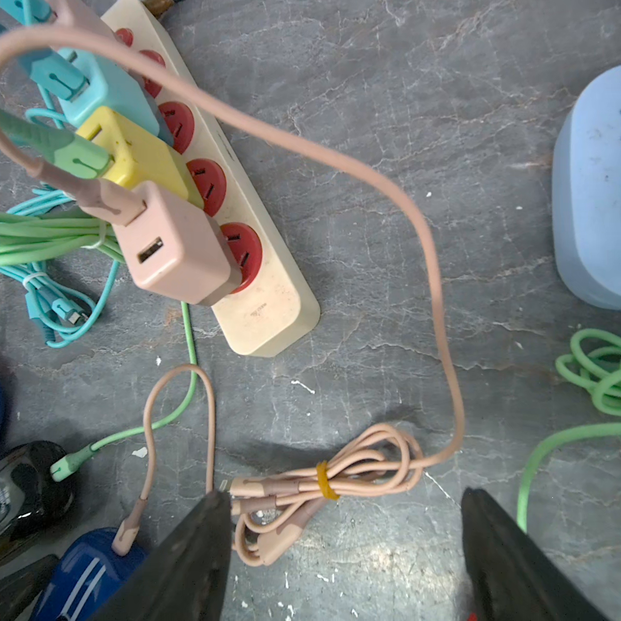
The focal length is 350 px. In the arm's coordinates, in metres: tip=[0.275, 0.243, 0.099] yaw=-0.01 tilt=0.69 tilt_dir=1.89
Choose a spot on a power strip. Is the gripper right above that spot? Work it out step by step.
Power strip: at (269, 313)
Where the gripper would land: (391, 448)
Offset right in the image ≈ -0.059 m
Offset up in the image ≈ 0.062 m
Image right, in the arm's axes = (cos(yaw), sin(yaw)) = (cos(-0.01), sin(-0.01)) = (1.000, -0.010)
Image up, in the arm's axes = (-sin(yaw), cos(yaw)) = (0.010, 1.000)
Move = offset right · image right + offset up · image up = -0.059 · (1.000, -0.010) + 0.062 · (0.010, 1.000) = (-0.058, 0.063) m
Goal = tip + move = (0.275, 0.243) + (-0.058, 0.063) = (0.217, 0.306) m
Length of the move = √((-0.058)² + 0.063²) = 0.086 m
Lined up (within 0.02 m)? 0.086 ≥ 0.02, so no
